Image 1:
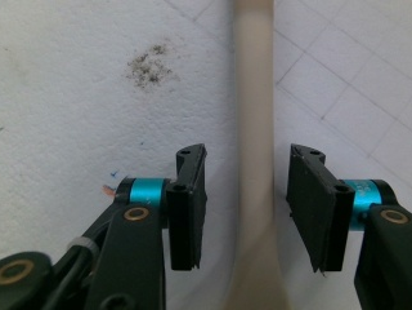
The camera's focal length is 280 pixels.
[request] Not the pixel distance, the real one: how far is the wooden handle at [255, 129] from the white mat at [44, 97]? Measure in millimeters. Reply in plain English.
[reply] They're about 91 millimeters apart.
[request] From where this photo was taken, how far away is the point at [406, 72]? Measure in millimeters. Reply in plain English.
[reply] The camera is 117 millimeters from the point at [406, 72].
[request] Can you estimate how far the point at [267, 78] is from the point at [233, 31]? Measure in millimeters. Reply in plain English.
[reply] Roughly 27 millimeters in a straight line.
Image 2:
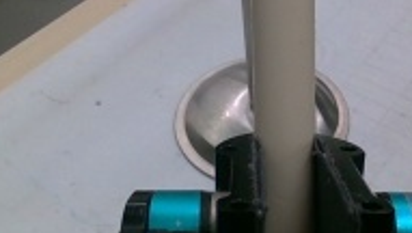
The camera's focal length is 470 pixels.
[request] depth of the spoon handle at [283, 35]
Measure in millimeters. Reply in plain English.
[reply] Looks like 94 millimeters.
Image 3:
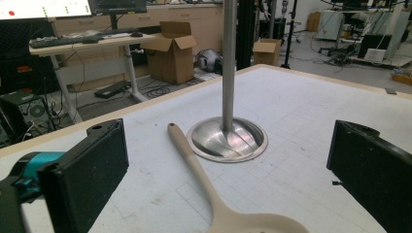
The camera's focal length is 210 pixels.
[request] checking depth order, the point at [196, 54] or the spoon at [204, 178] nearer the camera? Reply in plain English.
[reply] the spoon at [204, 178]
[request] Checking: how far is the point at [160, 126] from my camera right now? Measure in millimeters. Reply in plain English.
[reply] Its depth is about 437 millimeters.
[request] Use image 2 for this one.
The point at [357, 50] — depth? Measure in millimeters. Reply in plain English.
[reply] The camera is 448 millimeters from the point at [357, 50].
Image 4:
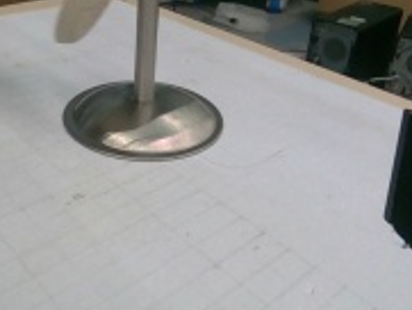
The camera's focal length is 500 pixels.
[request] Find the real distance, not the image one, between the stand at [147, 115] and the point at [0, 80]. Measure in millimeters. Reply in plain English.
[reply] approx 174 millimeters
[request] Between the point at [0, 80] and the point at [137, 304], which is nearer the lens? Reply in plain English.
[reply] Going with the point at [137, 304].
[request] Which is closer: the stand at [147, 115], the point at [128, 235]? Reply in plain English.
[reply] The point at [128, 235], by the look of it.
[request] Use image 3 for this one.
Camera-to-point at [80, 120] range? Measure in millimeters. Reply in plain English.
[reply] Around 1641 millimeters.
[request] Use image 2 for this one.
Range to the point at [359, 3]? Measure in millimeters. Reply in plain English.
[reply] I'd estimate 497 millimeters.
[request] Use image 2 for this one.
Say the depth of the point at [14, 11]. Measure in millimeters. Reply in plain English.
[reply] It's roughly 1723 millimeters from the lens.
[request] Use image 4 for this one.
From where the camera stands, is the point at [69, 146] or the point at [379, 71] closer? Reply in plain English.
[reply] It's the point at [69, 146].
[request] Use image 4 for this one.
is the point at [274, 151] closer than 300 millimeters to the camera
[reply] No.
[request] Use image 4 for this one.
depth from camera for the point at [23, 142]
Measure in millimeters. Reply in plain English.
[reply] About 401 millimeters.
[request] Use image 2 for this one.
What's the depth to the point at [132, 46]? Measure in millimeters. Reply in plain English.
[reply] Around 492 millimeters.
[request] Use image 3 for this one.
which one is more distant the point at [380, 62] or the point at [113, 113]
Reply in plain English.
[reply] The point at [380, 62] is more distant.
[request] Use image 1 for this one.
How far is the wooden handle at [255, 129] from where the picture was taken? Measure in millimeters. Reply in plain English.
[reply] The wooden handle at [255, 129] sits about 112 millimeters away.
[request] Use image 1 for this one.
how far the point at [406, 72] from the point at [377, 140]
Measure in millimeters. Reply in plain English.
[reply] Around 34 millimeters.
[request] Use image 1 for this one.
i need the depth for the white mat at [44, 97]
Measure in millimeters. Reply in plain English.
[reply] Approximately 124 millimeters.
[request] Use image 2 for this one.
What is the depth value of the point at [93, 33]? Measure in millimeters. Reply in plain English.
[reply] Its depth is about 515 millimeters.
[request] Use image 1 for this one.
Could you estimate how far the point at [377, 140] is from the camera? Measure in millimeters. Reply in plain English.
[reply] 112 millimeters, roughly.
